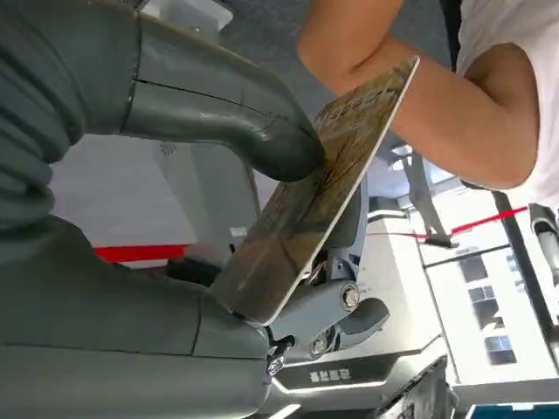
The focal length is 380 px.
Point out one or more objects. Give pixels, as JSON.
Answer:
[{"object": "card", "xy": [317, 187]}]

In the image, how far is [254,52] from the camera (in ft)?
5.709

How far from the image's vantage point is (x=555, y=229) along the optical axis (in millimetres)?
1528

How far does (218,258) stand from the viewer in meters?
1.109

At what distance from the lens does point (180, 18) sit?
4.385ft
